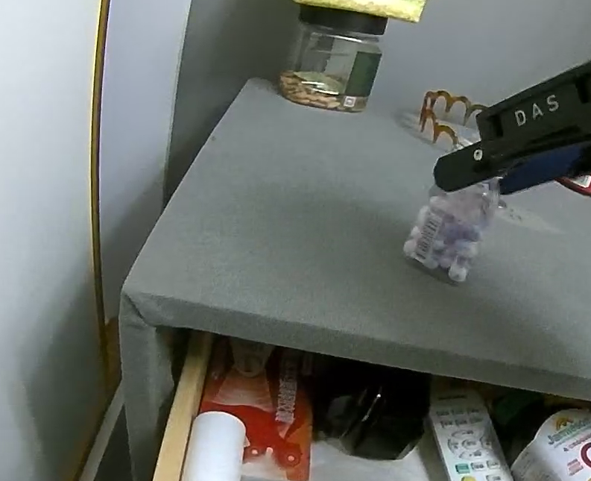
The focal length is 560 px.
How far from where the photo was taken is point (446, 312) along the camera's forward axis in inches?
12.75

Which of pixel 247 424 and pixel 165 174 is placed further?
pixel 165 174

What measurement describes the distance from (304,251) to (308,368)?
10.5 centimetres

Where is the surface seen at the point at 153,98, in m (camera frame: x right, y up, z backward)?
(-0.172, 0.177, -0.661)

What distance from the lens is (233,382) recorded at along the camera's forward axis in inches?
15.17

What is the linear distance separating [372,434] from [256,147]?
257mm

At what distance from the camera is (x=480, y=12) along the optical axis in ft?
2.096

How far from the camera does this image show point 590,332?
334mm

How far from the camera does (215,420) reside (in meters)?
0.335

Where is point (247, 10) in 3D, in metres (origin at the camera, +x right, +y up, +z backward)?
(-0.066, 0.288, -0.666)

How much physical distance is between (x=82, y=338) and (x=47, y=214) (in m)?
0.186

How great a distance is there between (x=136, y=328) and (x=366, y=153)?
0.963ft

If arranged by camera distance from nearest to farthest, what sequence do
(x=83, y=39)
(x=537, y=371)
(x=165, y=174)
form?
(x=537, y=371) < (x=83, y=39) < (x=165, y=174)

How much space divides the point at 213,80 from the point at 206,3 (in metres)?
0.103

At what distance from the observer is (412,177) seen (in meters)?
0.494

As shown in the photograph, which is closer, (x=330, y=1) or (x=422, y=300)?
(x=422, y=300)

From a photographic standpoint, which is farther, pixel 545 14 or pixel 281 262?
pixel 545 14

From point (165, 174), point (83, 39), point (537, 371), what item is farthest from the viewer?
point (165, 174)

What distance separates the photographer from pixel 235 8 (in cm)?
66.6

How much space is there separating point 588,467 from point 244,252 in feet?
0.904

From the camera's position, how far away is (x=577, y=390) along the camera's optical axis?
0.298m

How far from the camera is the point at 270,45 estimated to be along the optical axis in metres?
0.686

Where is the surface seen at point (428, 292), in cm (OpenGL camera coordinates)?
(8.0, -3.1, -34.0)
